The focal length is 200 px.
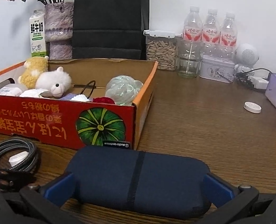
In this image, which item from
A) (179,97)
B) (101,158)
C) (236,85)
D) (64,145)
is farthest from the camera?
(236,85)

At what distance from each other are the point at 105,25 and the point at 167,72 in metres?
0.257

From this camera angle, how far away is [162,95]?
0.419m

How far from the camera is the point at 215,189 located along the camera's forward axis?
0.362 ft

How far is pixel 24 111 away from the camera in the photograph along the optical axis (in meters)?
0.225

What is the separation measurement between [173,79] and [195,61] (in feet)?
0.348

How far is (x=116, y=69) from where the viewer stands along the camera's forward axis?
417mm

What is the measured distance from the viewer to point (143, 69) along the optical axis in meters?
0.406

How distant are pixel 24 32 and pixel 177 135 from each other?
0.918 metres

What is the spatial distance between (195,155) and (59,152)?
17.5cm

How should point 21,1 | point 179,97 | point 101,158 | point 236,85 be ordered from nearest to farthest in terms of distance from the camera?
point 101,158
point 179,97
point 236,85
point 21,1

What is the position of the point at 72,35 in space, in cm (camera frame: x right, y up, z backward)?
(-24.4, 28.7, -66.6)

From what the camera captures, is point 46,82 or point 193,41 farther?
point 193,41

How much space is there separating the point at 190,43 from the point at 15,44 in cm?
85.6

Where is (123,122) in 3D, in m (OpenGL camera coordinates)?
(-0.015, -0.010, -0.206)

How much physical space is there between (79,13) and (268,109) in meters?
0.648

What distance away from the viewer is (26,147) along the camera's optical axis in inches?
8.84

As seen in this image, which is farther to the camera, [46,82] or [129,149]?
[46,82]

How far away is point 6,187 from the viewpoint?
12.9cm

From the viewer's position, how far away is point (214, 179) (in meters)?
0.115

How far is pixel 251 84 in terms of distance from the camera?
541mm

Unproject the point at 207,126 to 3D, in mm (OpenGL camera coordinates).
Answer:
(115, -23, -310)
